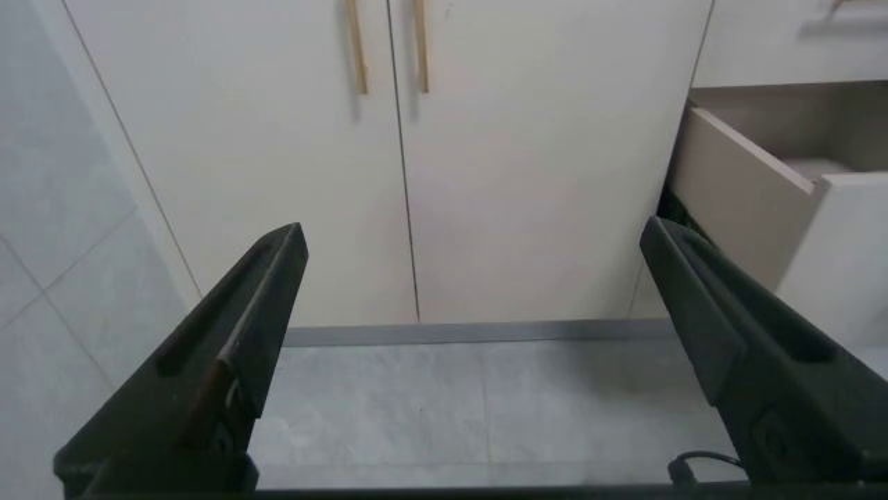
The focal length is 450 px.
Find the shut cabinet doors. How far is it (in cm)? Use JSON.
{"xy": [415, 153], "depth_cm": 67.0}
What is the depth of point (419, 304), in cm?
86.2
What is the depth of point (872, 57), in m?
0.608
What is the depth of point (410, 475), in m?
0.767
